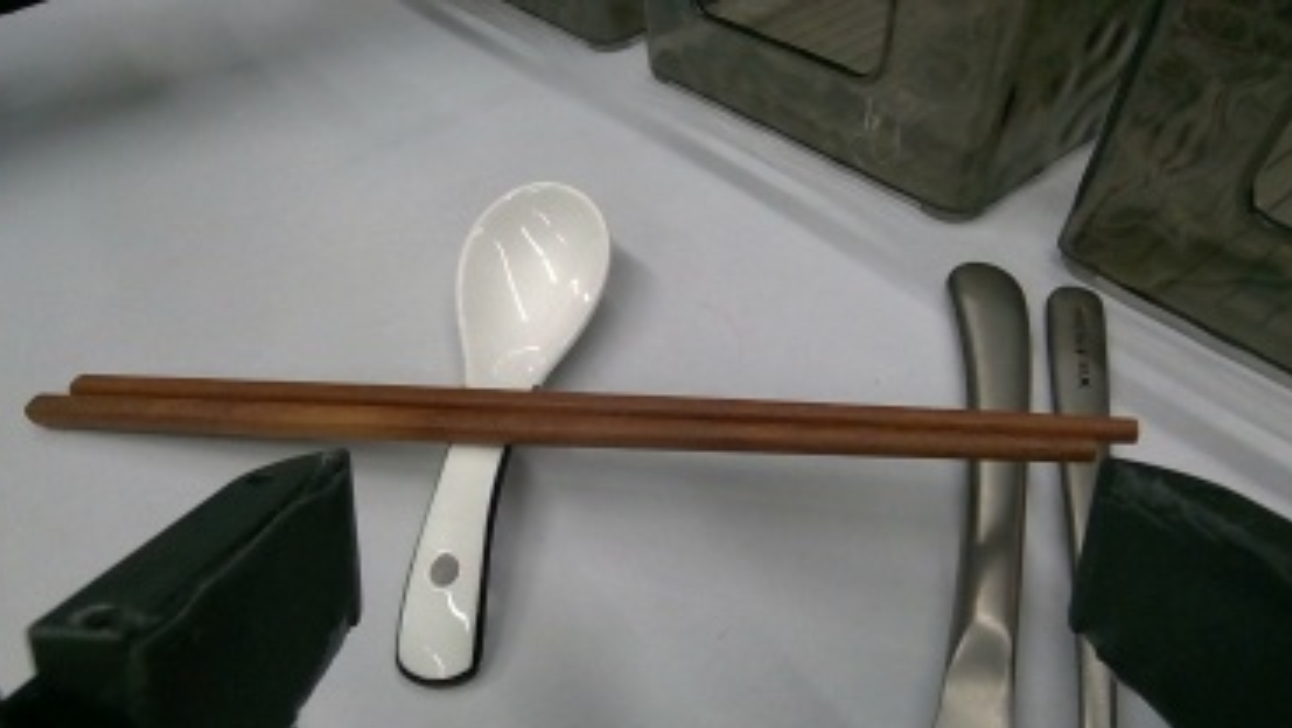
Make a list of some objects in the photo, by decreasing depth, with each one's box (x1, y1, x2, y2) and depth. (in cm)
white ceramic spoon: [399, 182, 609, 682], 20.3 cm
transparent gray plastic container: [648, 0, 1148, 217], 19.8 cm
brown wooden chopstick: [28, 396, 1096, 462], 18.9 cm

